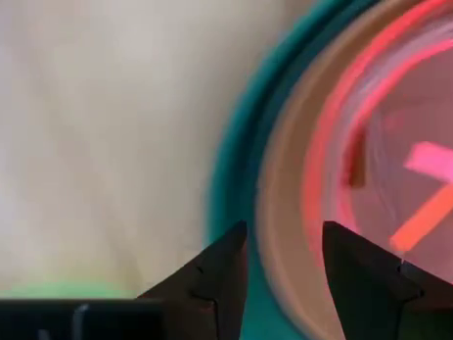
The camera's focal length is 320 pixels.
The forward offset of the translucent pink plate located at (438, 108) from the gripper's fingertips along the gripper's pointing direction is 5.6 centimeters.
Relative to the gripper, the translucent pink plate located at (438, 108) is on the right.
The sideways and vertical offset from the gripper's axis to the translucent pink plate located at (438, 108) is 7.3 centimeters right and 3.4 centimeters up.
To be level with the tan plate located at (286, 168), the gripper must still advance 5.0 centimeters.
